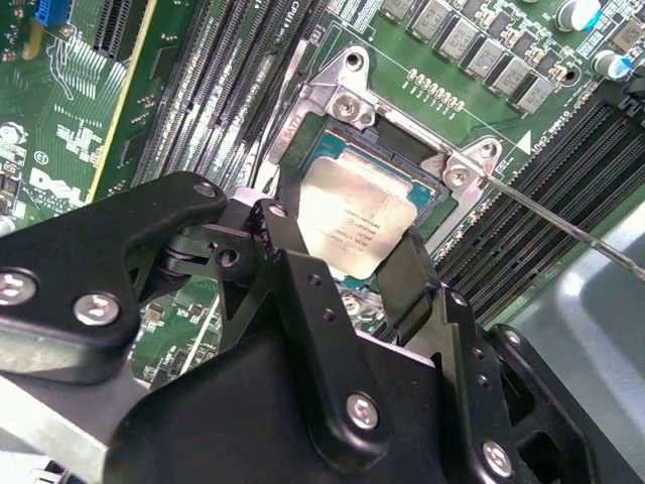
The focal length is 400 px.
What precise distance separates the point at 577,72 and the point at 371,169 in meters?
0.073

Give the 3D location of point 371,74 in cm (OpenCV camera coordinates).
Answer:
(1.7, -5.4, 13.1)

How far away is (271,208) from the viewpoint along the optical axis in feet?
0.375

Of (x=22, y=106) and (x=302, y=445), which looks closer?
(x=302, y=445)

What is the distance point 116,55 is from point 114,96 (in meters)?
0.019

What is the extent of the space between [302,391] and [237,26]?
0.111 m

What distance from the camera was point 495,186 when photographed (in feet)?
0.444

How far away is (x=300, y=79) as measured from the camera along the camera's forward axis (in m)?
0.131

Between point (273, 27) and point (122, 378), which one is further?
point (273, 27)

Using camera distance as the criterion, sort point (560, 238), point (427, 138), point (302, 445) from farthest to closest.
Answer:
point (560, 238)
point (427, 138)
point (302, 445)

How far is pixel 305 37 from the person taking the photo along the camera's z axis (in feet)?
0.410

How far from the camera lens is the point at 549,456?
0.088 metres

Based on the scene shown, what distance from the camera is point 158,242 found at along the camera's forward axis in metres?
0.088

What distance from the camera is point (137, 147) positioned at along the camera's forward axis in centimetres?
13.4

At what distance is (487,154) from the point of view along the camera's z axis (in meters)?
0.143

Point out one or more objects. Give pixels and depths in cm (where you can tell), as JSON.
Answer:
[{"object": "cpu", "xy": [353, 222], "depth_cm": 14.4}, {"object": "thin lever", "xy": [564, 228]}, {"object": "socket", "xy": [343, 101], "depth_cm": 13.0}]

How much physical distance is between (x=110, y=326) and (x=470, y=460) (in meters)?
0.061

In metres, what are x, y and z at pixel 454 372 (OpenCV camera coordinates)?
(0.028, 0.028, 0.085)
